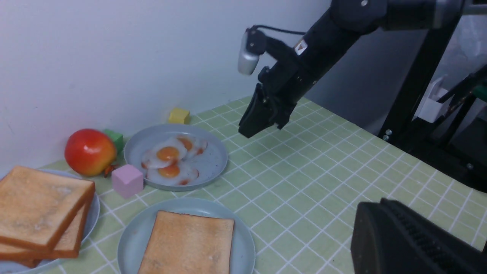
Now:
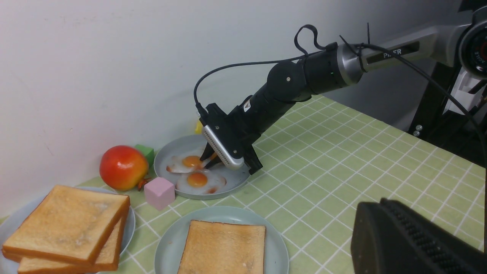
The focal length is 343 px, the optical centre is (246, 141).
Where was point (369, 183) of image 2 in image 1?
[338, 183]
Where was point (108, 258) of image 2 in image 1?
[68, 245]
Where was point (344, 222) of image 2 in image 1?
[312, 220]
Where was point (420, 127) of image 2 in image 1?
[390, 131]
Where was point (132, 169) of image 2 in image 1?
[100, 154]
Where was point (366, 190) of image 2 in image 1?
[335, 190]
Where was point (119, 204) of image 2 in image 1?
[83, 190]
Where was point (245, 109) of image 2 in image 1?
moved
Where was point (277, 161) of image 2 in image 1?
[250, 156]
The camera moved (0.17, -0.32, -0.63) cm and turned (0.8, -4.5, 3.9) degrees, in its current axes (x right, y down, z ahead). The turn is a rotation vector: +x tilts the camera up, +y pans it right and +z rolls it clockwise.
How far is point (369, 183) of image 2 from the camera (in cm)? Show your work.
Match in image 1: (338, 183)
Lens distortion: small
Without the rotation = (338, 183) rotated by (-0.8, 4.5, -3.9) degrees = (371, 182)
Disparity in x = 371 - 369 = 2 px, too small to triangulate
Depth: about 69.4 cm
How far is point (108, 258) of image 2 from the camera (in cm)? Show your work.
Match in image 1: (68, 245)
Lens distortion: small
Without the rotation = (68, 245) rotated by (-0.8, 4.5, -3.9) degrees = (107, 257)
Disparity in x = 107 - 108 = -1 px, too small to triangulate
Depth: about 44.6 cm
